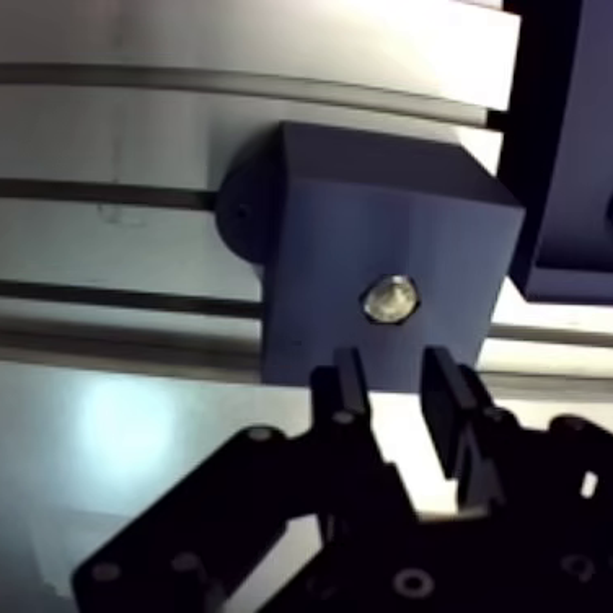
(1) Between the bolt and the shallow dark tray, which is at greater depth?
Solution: shallow dark tray
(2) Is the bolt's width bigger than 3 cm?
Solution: No
